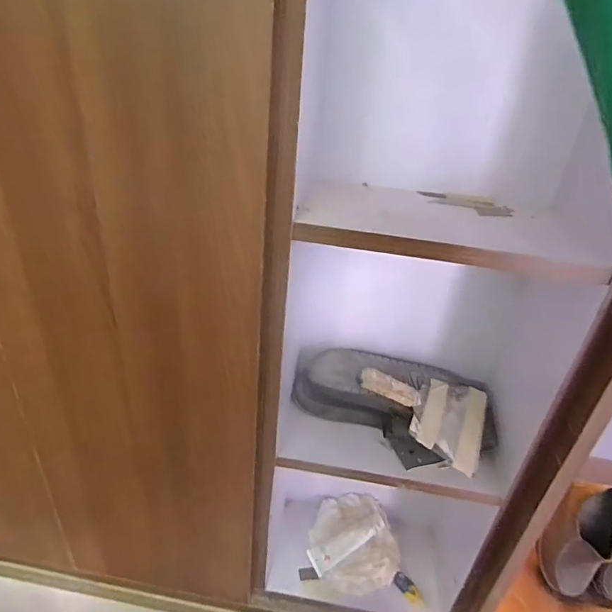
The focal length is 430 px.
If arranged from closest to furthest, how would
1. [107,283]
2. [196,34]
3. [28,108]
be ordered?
[196,34] → [28,108] → [107,283]

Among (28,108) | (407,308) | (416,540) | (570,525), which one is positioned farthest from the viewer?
(416,540)

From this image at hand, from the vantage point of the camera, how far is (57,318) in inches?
20.75

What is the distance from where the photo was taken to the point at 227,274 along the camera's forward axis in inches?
17.96

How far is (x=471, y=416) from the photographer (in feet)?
2.038

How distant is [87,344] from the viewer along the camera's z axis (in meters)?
0.538

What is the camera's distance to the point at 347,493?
0.938 meters

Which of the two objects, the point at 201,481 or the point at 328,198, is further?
the point at 201,481

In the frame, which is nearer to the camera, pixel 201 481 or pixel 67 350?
pixel 67 350

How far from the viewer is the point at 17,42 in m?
0.383

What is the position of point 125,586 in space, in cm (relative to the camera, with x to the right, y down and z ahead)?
(-34.3, 53.3, 80.5)

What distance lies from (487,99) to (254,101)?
0.325 meters

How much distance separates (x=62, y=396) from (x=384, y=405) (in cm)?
46.2

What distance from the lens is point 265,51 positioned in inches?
13.81

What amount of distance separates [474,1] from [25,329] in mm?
659

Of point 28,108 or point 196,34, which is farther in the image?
point 28,108

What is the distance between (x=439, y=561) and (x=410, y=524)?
84 mm

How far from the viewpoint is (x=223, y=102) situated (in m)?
0.375

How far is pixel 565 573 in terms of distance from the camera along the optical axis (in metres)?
0.807

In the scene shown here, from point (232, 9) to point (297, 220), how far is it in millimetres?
185

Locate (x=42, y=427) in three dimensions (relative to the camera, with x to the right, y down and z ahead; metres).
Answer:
(-0.396, 0.183, 0.642)

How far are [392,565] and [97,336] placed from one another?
70.6cm

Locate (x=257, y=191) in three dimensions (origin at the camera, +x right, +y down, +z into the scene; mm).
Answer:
(-46, -108, 407)
